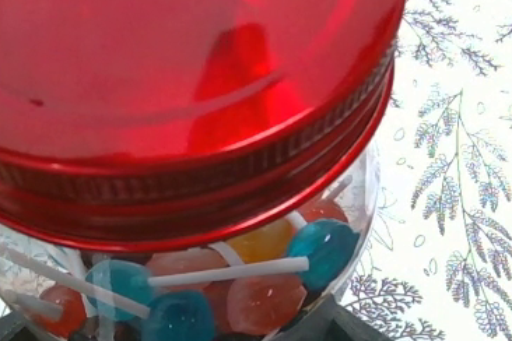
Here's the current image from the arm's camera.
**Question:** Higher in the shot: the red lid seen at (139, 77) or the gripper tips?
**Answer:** The red lid seen at (139, 77).

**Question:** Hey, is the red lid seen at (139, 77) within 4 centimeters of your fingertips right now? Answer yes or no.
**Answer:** No.

